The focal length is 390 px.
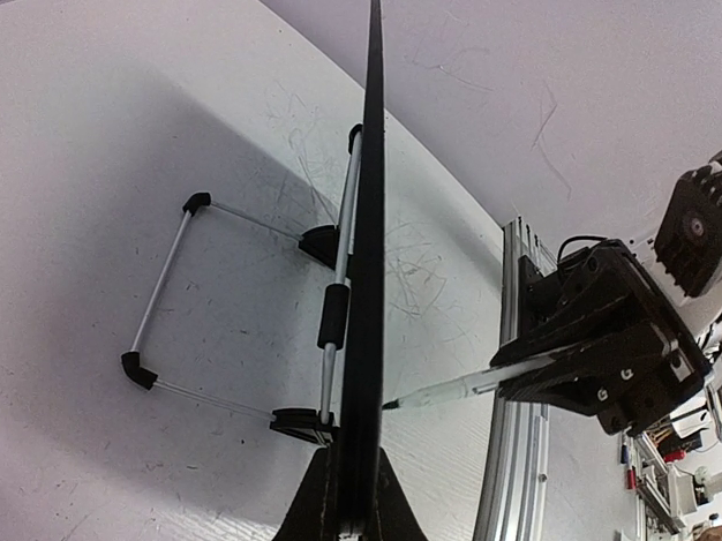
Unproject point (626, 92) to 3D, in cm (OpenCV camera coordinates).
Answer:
(43.7, -28.7, 49.6)

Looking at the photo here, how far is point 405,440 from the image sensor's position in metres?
0.313

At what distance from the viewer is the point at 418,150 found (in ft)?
2.010

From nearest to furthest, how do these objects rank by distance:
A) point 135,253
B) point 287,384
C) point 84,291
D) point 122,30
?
point 84,291 → point 135,253 → point 287,384 → point 122,30

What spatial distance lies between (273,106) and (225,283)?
0.245m

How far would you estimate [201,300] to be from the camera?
0.256 metres

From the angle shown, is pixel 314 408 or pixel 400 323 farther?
pixel 400 323

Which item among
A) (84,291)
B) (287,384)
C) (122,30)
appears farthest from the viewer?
(122,30)

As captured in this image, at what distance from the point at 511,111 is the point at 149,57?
1.767 ft

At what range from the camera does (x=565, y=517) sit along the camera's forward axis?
39.7 cm

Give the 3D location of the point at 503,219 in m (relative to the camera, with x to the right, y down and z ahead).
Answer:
(0.270, -0.095, 0.709)

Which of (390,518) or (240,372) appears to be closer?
(390,518)

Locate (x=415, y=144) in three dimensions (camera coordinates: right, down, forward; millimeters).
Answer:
(90, -204, 614)

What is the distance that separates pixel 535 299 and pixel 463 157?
0.900ft

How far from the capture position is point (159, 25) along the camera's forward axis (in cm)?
35.6

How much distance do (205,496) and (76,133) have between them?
0.277 m

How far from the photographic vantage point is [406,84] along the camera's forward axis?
60.5 centimetres

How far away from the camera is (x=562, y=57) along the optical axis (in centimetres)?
50.4

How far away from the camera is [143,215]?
25.3 centimetres

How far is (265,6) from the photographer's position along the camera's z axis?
547mm

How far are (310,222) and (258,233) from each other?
6.3 cm

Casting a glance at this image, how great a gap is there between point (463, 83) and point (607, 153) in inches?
11.07

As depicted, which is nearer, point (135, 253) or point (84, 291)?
point (84, 291)
